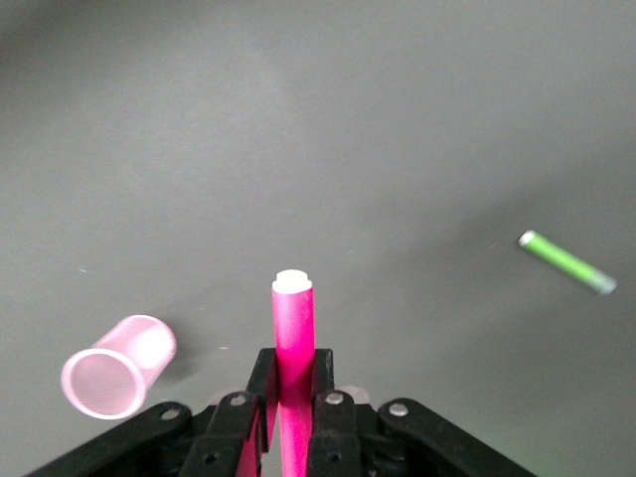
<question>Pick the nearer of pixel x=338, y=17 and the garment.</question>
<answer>not in the image</answer>
<question>Find a pink marker. Give the pixel, then the depth in cm.</question>
<answer>x=293, y=323, 14.5 cm</answer>
